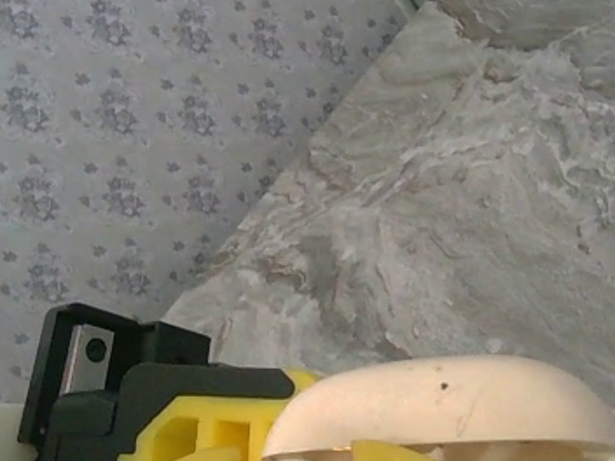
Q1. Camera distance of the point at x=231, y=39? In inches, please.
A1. Roughly 28.6 in.

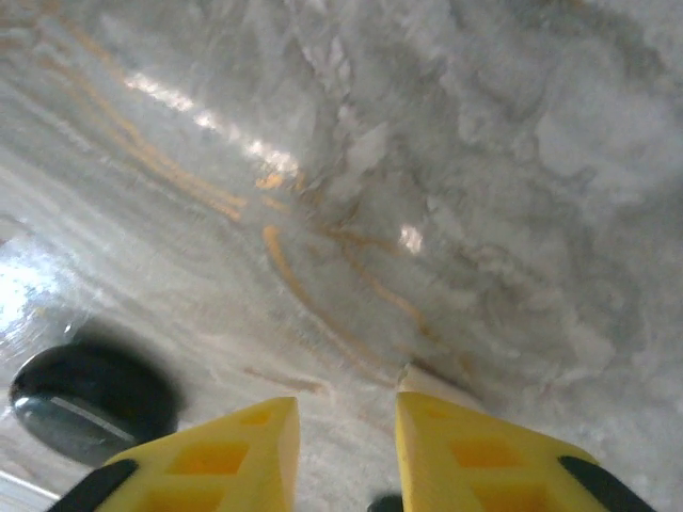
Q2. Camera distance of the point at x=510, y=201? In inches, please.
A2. Roughly 2.7 in.

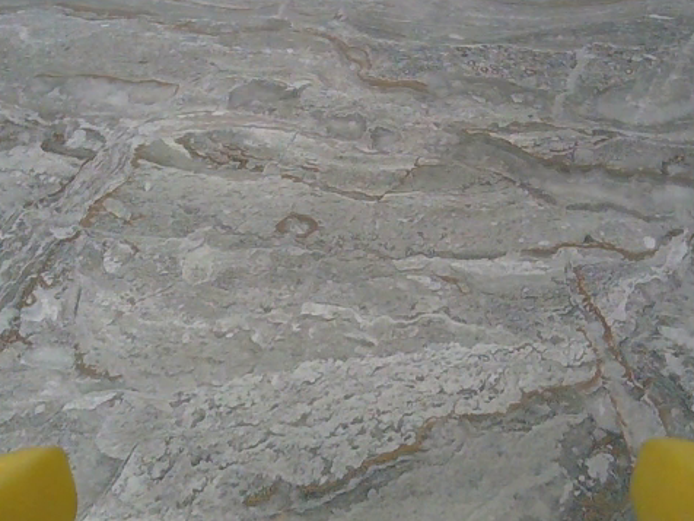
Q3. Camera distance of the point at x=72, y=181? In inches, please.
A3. Roughly 8.6 in.

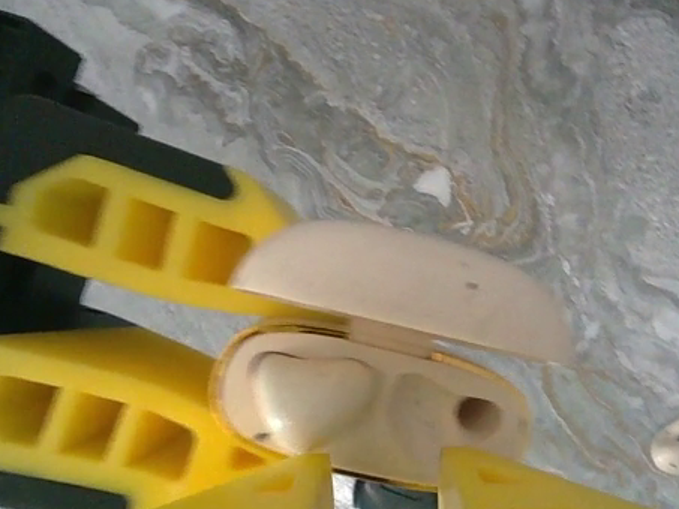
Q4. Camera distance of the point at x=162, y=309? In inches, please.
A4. Roughly 14.2 in.

